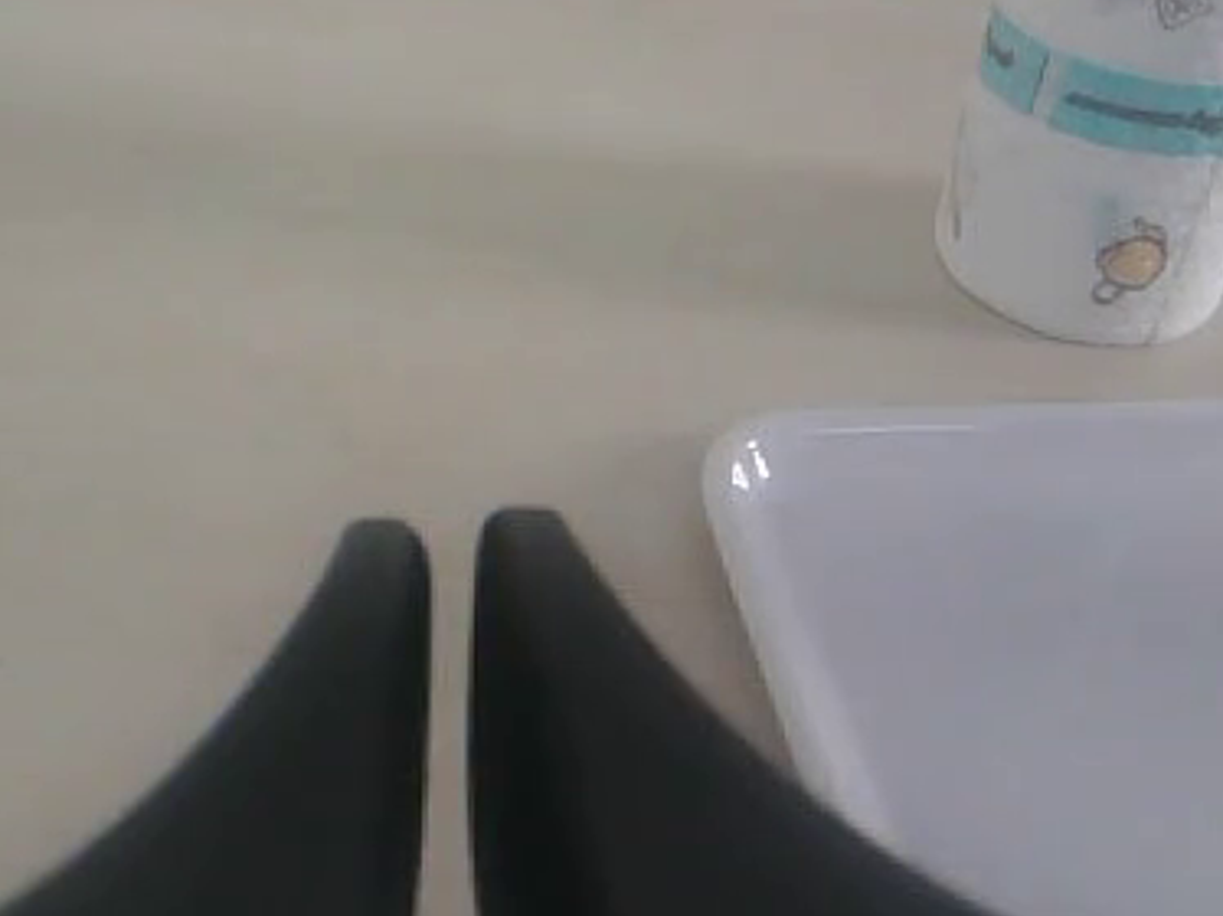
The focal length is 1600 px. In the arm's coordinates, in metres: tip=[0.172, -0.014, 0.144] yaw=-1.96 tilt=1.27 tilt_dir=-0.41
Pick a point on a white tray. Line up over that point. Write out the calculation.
White tray: pixel (1152, 672)
Where the gripper would land: below the image
Error right in the image ≈ 0.156 m
Error up in the image ≈ 0.141 m
Image right, in the arm's axes = (cos(yaw), sin(yaw)) = (cos(-1.96), sin(-1.96)) = (-0.379, -0.925)
Image up, in the arm's axes = (-sin(yaw), cos(yaw)) = (0.925, -0.379)
Move = error right × image right + error up × image up = 0.156 × (-0.379, -0.925) + 0.141 × (0.925, -0.379) = (0.071, -0.198) m
New position = tip + move = (0.172, -0.014) + (0.071, -0.198) = (0.243, -0.212) m
Length of the move = √(0.071² + (-0.198)²) = 0.210 m
Lined up before the move (within 0.02 m)? 0.210 ≥ 0.02, so no
